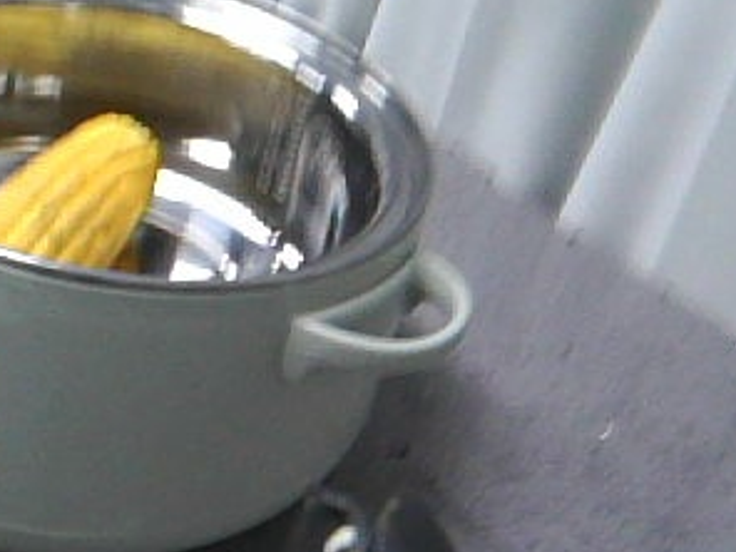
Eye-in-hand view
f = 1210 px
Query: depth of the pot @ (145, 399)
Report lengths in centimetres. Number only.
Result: 37.4
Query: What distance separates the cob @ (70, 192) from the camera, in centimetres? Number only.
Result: 45.2
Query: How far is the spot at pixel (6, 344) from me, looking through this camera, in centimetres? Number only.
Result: 35.5
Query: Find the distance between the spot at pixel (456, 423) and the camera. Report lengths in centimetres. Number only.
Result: 55.8
